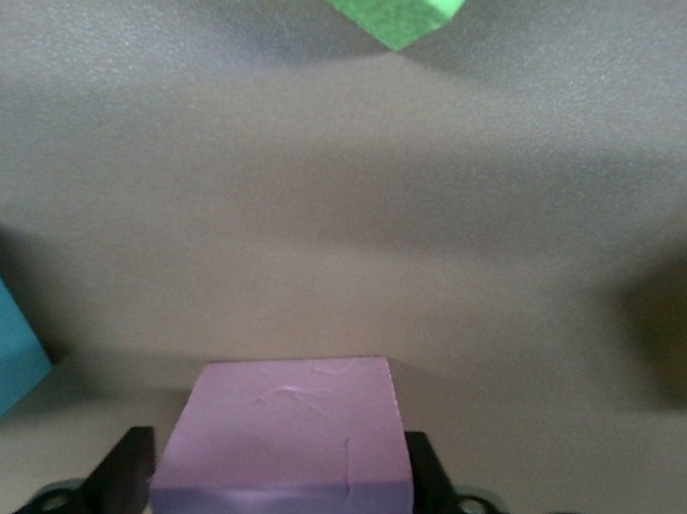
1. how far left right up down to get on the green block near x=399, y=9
Right by 2.8cm; up by 12.1cm.
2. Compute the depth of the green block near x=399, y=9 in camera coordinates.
~9.4cm.
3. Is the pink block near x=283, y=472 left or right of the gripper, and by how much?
Right by 0.5cm.
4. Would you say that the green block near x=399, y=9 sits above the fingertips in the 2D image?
Yes.
